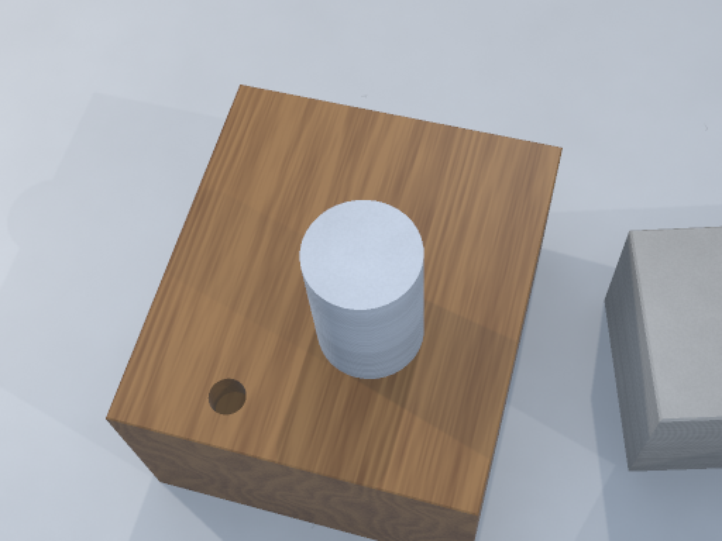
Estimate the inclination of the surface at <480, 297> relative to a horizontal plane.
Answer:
About 0 deg.
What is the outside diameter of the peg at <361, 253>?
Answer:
About 3.4cm.
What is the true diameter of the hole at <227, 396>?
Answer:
About 1.2cm.
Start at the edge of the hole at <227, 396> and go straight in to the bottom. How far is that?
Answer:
About 1.2cm.
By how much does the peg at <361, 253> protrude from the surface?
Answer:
About 5.1cm.
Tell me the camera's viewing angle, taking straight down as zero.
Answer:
About 27 deg.
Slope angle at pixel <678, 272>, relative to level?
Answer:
About 0 deg.
